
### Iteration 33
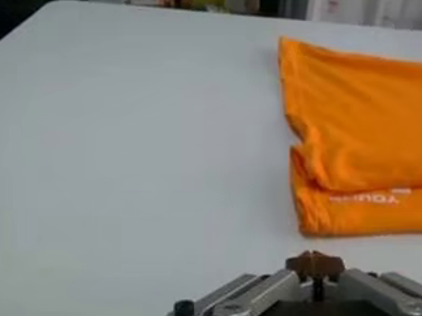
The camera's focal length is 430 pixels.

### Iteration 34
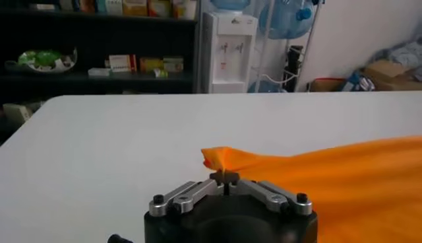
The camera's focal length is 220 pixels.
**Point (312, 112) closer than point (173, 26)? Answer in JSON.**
{"estimate": true}

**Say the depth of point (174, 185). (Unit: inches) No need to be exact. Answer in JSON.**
{"estimate_in": 11}

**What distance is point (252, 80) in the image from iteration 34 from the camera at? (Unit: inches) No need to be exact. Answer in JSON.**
{"estimate_in": 71}

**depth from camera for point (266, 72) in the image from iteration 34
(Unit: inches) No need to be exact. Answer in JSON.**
{"estimate_in": 76}

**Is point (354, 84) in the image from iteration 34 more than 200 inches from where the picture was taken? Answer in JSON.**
{"estimate": false}

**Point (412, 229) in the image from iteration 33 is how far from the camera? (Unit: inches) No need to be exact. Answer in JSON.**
{"estimate_in": 11}

